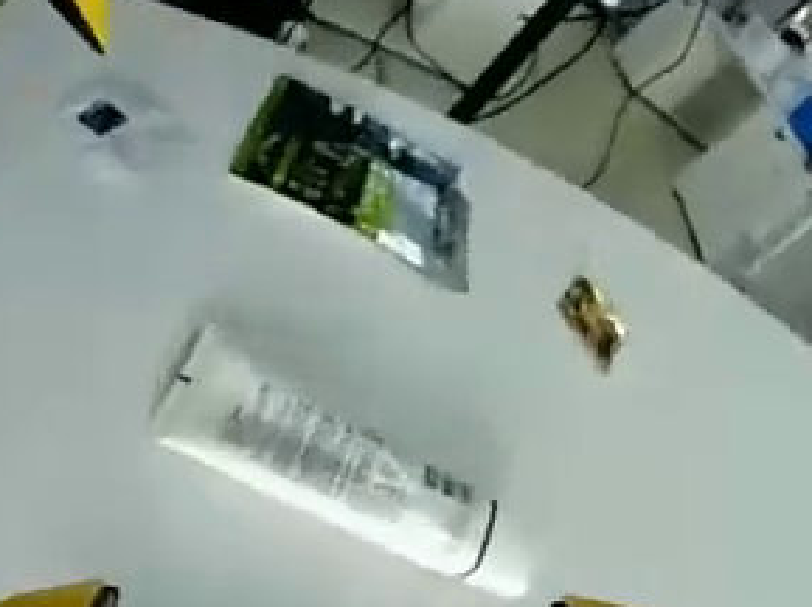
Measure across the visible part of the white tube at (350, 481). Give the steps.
True span ≈ 4.2 cm
Edge pixels: (328, 521), (376, 435)
Apparent span = √((376 − 328)² + (521 − 435)²) = 98 px
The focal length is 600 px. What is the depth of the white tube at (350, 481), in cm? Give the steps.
Depth = focal length × true span ÷ apparent span = 600 × 4.2 ÷ 98 = 25.7 cm
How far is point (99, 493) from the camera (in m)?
0.211
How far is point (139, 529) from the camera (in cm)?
21.2
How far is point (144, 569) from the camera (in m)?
0.206
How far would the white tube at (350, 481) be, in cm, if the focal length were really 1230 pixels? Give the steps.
Depth = focal length × true span ÷ apparent span = 1230 × 4.2 ÷ 98 = 52.7 cm
